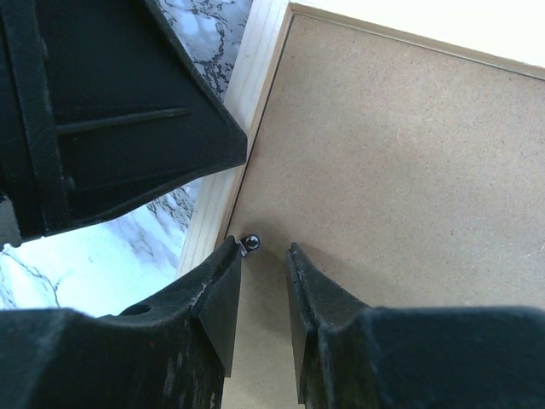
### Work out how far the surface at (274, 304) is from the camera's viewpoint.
Approximately 158 millimetres.

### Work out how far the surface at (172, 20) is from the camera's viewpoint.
Approximately 159 millimetres.

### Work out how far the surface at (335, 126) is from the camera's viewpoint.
Approximately 140 millimetres.

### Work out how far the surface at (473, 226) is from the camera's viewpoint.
Approximately 135 millimetres.

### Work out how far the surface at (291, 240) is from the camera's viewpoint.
Approximately 152 millimetres.

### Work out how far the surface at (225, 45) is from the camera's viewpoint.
Approximately 156 millimetres.

